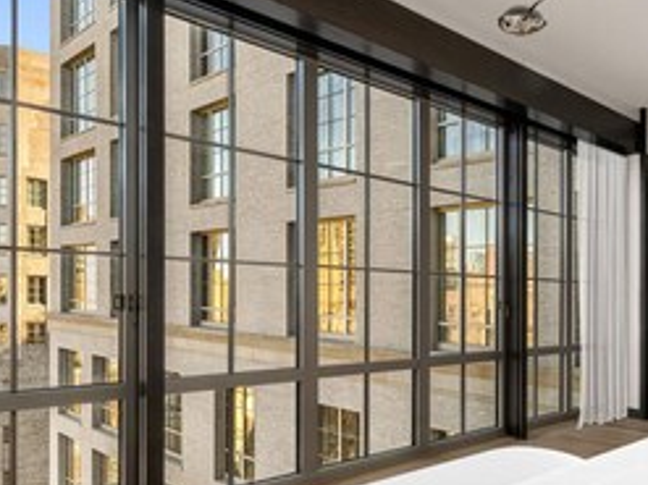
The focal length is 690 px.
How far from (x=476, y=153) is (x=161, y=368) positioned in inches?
113

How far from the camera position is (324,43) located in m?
4.04

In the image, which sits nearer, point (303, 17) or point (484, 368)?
point (303, 17)

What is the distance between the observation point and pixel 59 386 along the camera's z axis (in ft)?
10.6

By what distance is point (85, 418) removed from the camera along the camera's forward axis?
329cm

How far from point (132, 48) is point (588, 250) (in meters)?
3.75

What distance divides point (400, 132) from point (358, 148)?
0.42m

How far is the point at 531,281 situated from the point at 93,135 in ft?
11.1

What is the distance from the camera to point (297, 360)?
3.97 metres

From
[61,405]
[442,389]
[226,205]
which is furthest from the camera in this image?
[442,389]

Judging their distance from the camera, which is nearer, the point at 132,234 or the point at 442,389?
the point at 132,234

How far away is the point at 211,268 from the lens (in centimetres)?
377

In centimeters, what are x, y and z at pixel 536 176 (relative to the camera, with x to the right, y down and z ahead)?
(176, -53, 548)

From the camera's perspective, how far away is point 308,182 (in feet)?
13.3

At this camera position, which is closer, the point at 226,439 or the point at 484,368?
the point at 226,439

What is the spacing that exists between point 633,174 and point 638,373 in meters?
1.81

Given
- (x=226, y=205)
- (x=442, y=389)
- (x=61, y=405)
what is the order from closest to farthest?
(x=61, y=405) < (x=226, y=205) < (x=442, y=389)

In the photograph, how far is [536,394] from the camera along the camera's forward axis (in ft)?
17.5

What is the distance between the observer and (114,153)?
3.47 meters

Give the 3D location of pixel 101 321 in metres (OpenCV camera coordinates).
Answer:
(-0.95, 0.38, 3.39)

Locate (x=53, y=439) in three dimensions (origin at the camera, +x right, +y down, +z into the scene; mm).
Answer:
(-1099, 859, 3201)

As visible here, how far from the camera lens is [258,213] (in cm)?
392

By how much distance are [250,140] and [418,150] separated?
1.26 m
